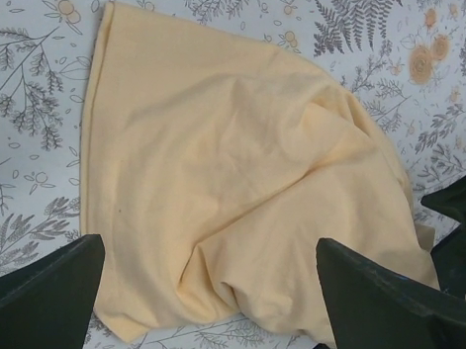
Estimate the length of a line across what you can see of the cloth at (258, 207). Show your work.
Physical size ≈ 25.6 cm
Endpoints: (256, 322), (262, 41)
Apparent size = √((262 − 256)² + (322 − 41)²) = 281 px
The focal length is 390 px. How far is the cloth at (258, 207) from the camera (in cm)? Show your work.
Depth = focal length × physical size ÷ apparent size = 390 × 25.6 ÷ 281 = 35.5 cm
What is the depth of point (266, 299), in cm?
34.5
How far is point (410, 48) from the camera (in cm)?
44.7
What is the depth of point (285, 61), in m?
0.355
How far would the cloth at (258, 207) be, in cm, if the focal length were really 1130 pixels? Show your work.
Depth = focal length × physical size ÷ apparent size = 1130 × 25.6 ÷ 281 = 102.9 cm
